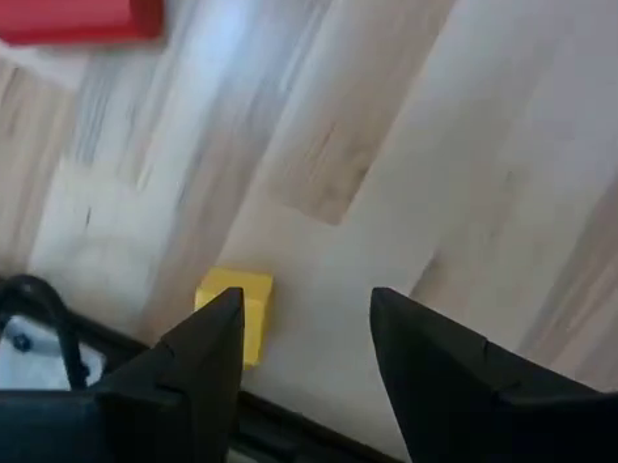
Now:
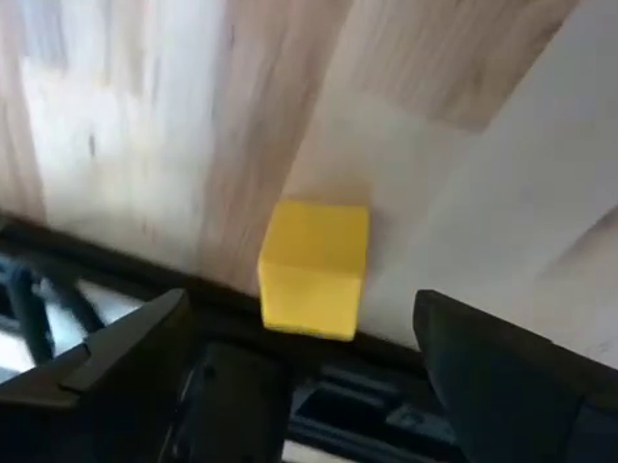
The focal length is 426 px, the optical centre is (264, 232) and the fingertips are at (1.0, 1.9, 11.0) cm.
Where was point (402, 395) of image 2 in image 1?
[297, 448]
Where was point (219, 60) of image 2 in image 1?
[188, 173]
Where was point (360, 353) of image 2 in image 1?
[262, 411]
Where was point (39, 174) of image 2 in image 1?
[35, 240]
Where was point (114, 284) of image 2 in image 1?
[82, 333]
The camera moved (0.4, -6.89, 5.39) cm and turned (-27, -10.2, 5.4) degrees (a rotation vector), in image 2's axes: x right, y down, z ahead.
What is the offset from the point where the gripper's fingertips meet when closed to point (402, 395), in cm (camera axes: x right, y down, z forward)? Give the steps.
Same point in image 1: (297, 448)
Lens distortion: small
Without the rotation = (297, 448) rotated by (27, 10.2, -5.4) degrees = (378, 227)
Parallax in y = 227 − 395 = -168 px
Pixels from centre = 227 − 232 = -5 px
Depth = (focal length × move down − pixels from centre × move ahead) ÷ parallax = (426 × (-6.89) − (-5) × 5.39) ÷ (-168) = (-2935.14 − (-26.95)) ÷ (-168) = -2908.19 ÷ (-168) = 17.3 cm
Right of the camera = (x − centre x) × depth ÷ focal length = (402 − 264) × 17.3 ÷ 426 = 5.6 cm
Down from the camera = (y − centre y) × depth ÷ focal length = (395 − 232) × 17.3 ÷ 426 = 6.6 cm
Offset = (right, down, depth) − fingertips = (5.6, 6.6, 17.3) − (1.0, 1.9, 11.0) = (4.6, 4.7, 6.3) cm
Is that point where the fingertips would close? no
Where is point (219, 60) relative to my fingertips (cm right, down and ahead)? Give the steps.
Same point in image 1: (188, 173)
Lens distortion: small
Without the rotation = (188, 173) rotated by (27, 10.2, -5.4) degrees = (242, -56)
Parallax in y = -56 − 60 = -116 px
Pixels from centre = -56 − 232 = -288 px
Depth = (focal length × move down − pixels from centre × move ahead) ÷ parallax = (426 × (-6.89) − (-288) × 5.39) ÷ (-116) = (-2935.14 − (-1552.32)) ÷ (-116) = -1382.82 ÷ (-116) = 11.9 cm
Right of the camera = (x − centre x) × depth ÷ focal length = (219 − 264) × 11.9 ÷ 426 = -1.3 cm
Down from the camera = (y − centre y) × depth ÷ focal length = (60 − 232) × 11.9 ÷ 426 = -4.8 cm
Offset = (right, down, depth) − fingertips = (-1.3, -4.8, 11.9) − (1.0, 1.9, 11.0) = (-2.3, -6.7, 0.9) cm
Is that point where the fingertips would close? no
